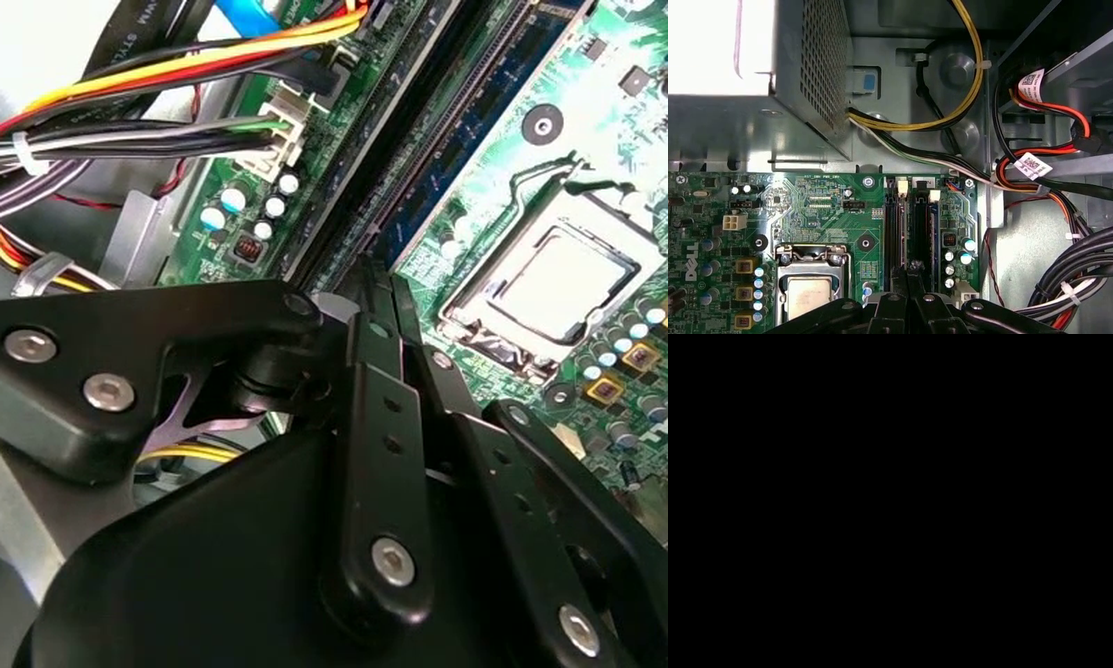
in the picture how much farther away the processor socket at (x=811, y=295) is than pixel (x=908, y=302)
In cm, please.
Answer:
The processor socket at (x=811, y=295) is farther by 7.9 cm.
Checking: how far is pixel (x=836, y=175) from my camera right now? In cm, please.
Answer:
About 19.9 cm.
How much distance separates the camera from pixel (x=758, y=185)? In cm, please.
Answer:
It's roughly 19.7 cm from the lens.
Pixel (x=992, y=31) and the processor socket at (x=811, y=295): distance? In cm, please.
Answer:
Just about 23.1 cm.
What's the depth of pixel (x=1026, y=24) in this frame? In cm, please.
Answer:
I'd estimate 19.2 cm.
Depth estimate for pixel (x=1007, y=255), please. In cm, please.
Answer:
Depth: 21.5 cm.
Give me the direct distance from pixel (x=1007, y=255) to pixel (x=758, y=185). In cm, please.
Answer:
Estimated: 19.6 cm.
